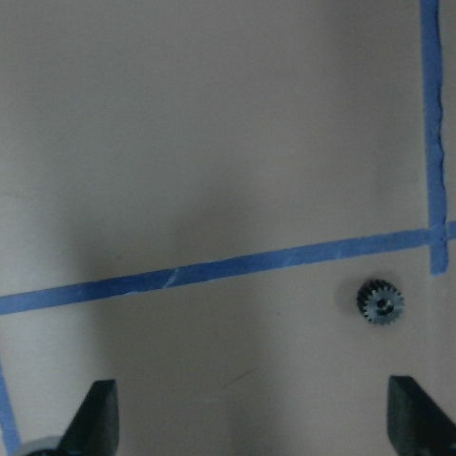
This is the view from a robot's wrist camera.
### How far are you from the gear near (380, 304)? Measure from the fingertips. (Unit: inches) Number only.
4.1

